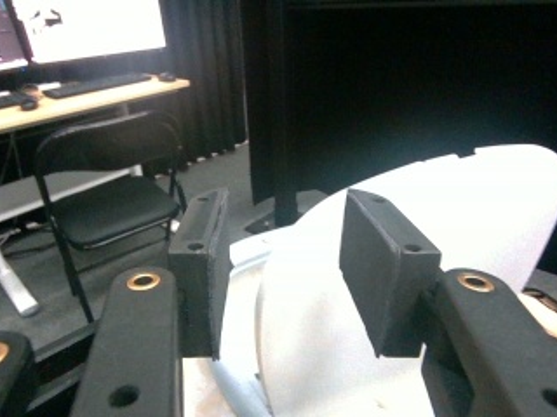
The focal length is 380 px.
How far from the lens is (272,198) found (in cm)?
210.9

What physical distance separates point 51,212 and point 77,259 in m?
0.68

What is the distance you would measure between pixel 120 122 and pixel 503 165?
0.97 m

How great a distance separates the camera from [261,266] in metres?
0.31

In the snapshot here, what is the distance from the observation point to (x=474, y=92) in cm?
132.0

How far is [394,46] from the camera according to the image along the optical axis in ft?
4.69

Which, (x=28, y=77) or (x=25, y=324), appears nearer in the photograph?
(x=25, y=324)

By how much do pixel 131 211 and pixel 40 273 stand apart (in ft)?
2.45

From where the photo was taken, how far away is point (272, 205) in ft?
6.77

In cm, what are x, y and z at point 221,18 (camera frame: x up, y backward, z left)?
(122.0, -238.0, 36.4)

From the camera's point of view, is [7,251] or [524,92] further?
[7,251]

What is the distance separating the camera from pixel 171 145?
112.5 cm

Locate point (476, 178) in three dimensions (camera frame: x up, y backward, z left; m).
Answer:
(0.013, -0.163, -0.082)

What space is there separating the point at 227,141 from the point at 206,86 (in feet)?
1.49

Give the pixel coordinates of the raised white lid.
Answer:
[483,212]

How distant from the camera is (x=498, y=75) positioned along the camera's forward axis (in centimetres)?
125.4

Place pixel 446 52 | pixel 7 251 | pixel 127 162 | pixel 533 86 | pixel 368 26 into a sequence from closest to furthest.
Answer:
pixel 127 162, pixel 533 86, pixel 446 52, pixel 368 26, pixel 7 251

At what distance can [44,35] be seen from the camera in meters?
1.43
